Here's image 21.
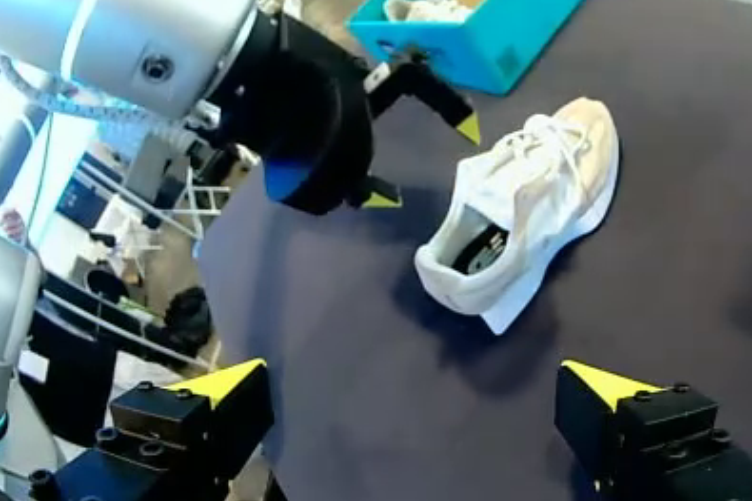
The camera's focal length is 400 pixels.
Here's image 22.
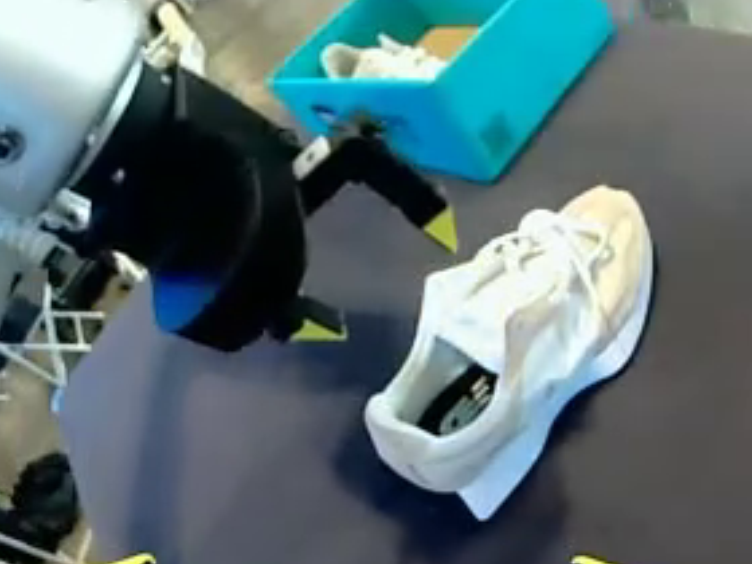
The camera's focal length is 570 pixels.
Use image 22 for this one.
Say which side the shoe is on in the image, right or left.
Right.
